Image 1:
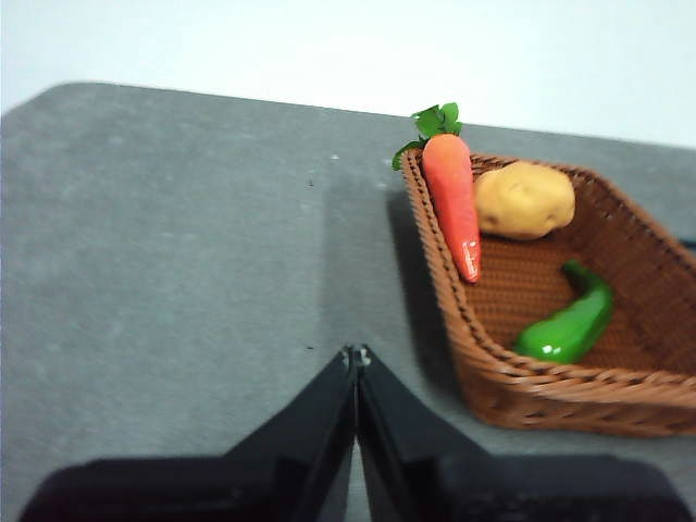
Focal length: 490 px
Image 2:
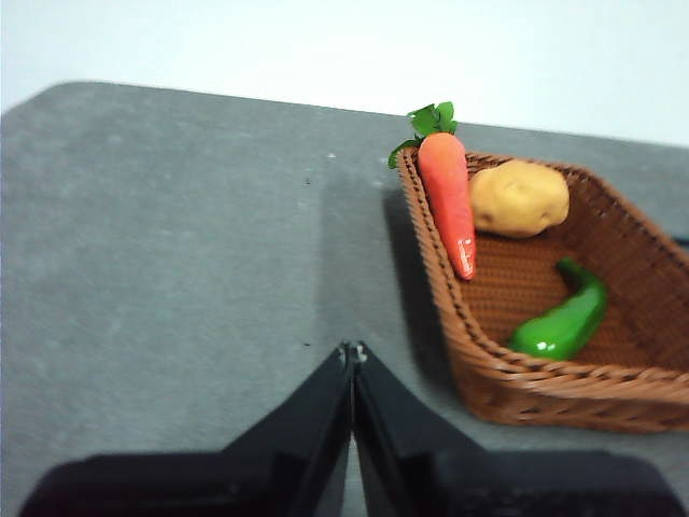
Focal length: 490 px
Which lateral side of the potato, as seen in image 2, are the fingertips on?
left
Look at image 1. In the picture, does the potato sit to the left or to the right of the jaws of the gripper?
right
